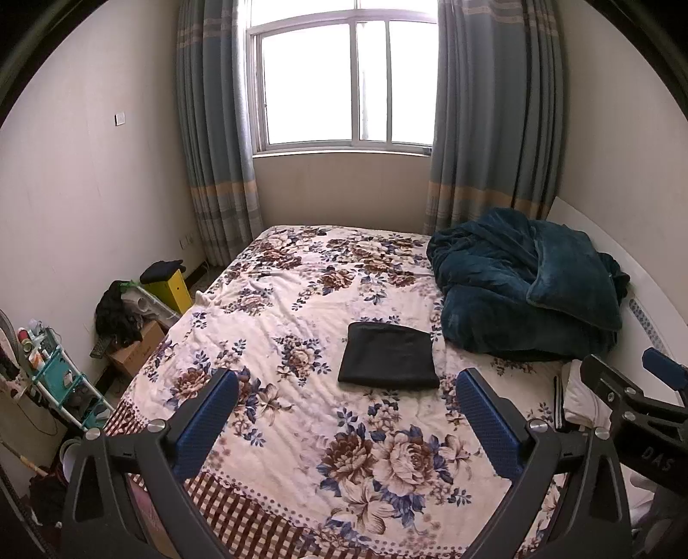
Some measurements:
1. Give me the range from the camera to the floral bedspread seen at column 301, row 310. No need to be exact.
Around 106 centimetres
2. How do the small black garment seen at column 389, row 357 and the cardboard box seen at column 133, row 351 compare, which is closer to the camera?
The small black garment
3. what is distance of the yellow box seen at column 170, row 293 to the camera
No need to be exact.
Around 153 centimetres
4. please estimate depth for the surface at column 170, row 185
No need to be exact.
Around 167 centimetres
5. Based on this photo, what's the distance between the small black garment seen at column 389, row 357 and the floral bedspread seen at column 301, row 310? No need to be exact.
Around 42 centimetres
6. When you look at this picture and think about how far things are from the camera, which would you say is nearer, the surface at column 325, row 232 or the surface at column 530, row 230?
The surface at column 530, row 230
